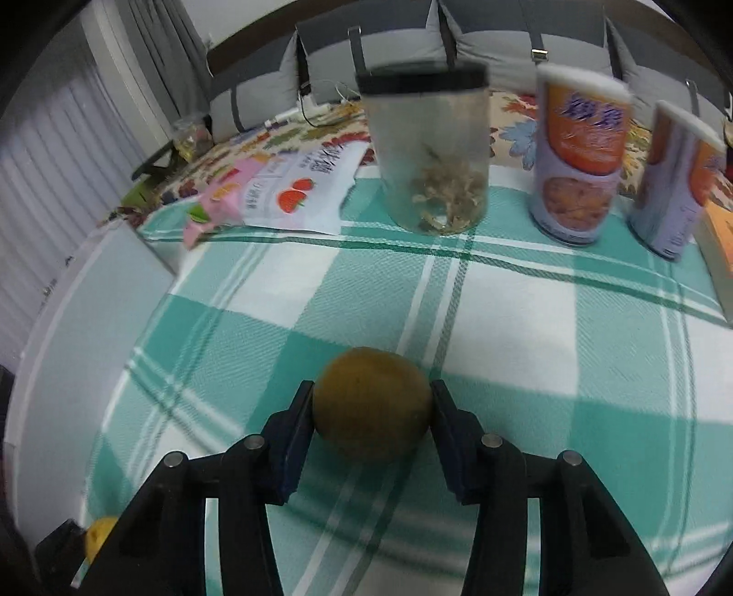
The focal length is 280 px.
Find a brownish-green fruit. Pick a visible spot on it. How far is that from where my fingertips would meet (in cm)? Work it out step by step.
Where the fingertips would meet: pixel (373, 392), depth ~ 12.9 cm
Brownish-green fruit: pixel (372, 402), depth ~ 10.1 cm
Ahead = object depth - fingertip depth = 10.1 - 12.9 = -2.8 cm
Right of the fingertips ~ 0.0 cm
Down from the fingertips ~ -0.4 cm
Total distance = sqrt(ahead**2 + right**2 + down**2) = sqrt((-2.8)**2 + 0.0**2 + (-0.4)**2) = 2.8 cm
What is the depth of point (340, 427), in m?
0.102
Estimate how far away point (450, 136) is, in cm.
14.2
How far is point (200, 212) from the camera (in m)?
0.260
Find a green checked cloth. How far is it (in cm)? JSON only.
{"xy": [601, 350], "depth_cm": 11.9}
